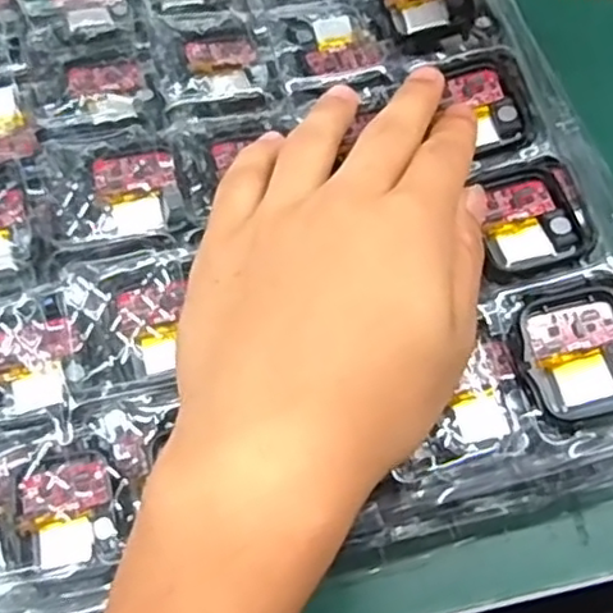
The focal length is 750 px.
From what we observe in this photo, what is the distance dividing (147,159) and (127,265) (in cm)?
4.5

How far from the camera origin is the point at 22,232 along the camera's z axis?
28.4 centimetres

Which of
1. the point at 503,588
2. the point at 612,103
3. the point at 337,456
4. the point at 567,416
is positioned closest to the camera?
the point at 337,456

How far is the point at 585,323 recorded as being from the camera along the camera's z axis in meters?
0.257

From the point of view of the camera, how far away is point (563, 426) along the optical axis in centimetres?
24.9

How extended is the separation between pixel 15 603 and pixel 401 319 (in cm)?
16.2

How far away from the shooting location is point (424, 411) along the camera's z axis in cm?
21.5

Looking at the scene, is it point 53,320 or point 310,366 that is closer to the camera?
point 310,366

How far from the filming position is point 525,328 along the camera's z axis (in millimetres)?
257

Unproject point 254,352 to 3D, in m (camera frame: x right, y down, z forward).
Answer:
(-0.015, 0.013, 0.211)

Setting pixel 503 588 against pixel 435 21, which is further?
pixel 435 21

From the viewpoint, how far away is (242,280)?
0.761 feet

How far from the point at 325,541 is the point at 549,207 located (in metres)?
0.154

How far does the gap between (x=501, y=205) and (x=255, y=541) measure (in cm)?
15.8

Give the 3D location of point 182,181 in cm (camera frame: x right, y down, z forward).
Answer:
(-4.8, -4.8, 29.1)

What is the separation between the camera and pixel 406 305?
0.213 m

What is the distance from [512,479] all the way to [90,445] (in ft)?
0.489

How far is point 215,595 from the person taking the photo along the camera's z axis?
0.190 metres

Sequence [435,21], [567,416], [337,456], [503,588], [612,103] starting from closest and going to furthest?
[337,456]
[567,416]
[503,588]
[435,21]
[612,103]

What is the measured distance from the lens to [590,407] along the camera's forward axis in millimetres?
250

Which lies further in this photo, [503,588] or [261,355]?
[503,588]

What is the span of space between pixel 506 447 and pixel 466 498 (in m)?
0.034

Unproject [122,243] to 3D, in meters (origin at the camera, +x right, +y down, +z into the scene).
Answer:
(-0.069, -0.023, 0.282)
